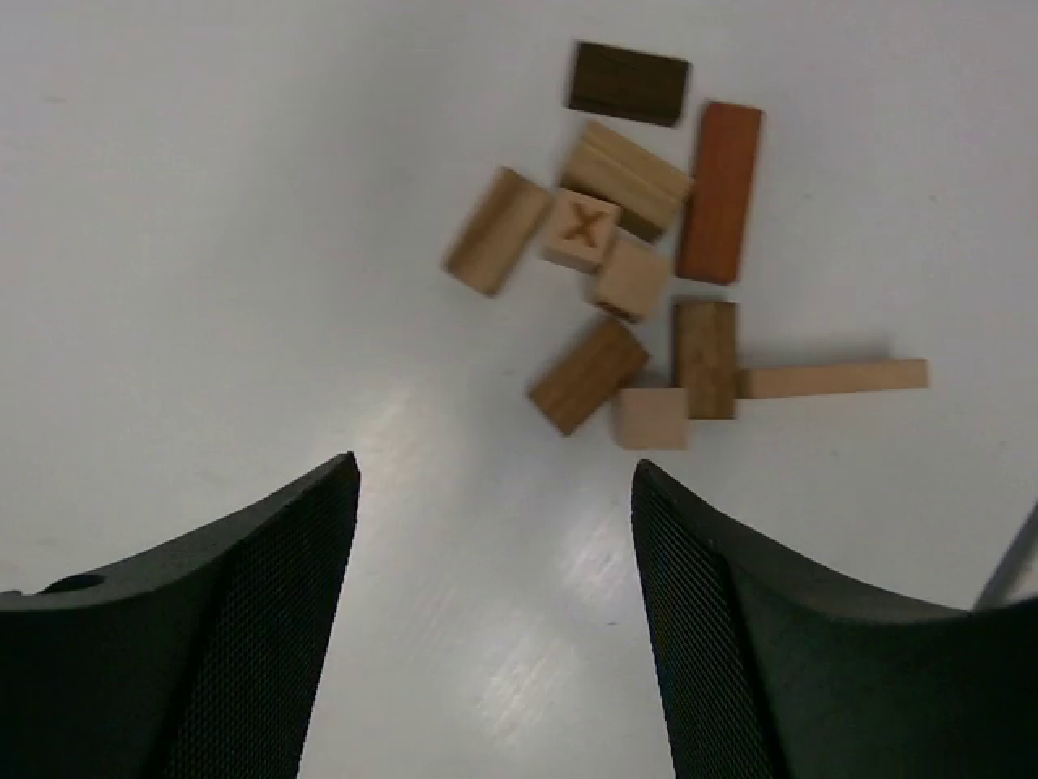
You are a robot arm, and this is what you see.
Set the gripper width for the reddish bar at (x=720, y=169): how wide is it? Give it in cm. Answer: That'd be about 3.1 cm.
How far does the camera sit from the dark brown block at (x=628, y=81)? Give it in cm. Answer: I'd say 33.3 cm.
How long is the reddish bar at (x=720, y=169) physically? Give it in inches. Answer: Roughly 3.7 in at its longest.
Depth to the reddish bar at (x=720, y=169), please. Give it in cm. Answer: It's about 33.4 cm away.
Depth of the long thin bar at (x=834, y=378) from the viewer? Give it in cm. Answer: Depth: 33.3 cm.
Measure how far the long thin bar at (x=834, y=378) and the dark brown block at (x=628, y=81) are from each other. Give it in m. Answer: I'd say 0.191 m.
